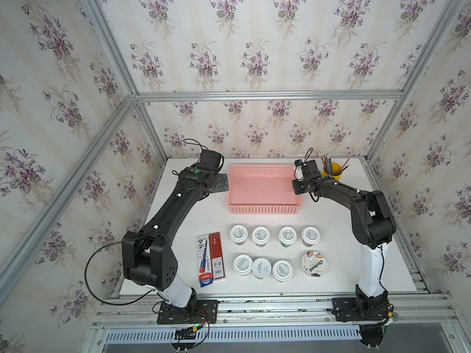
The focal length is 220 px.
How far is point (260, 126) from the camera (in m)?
1.127
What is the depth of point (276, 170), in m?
1.126
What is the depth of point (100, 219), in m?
0.784
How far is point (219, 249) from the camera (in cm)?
88.1
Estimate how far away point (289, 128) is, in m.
1.135
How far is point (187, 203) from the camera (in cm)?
53.1
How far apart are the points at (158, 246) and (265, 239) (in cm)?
48.3
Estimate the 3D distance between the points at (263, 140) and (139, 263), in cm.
87.2
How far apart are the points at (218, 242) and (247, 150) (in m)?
0.553
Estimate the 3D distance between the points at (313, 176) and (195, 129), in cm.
66.6
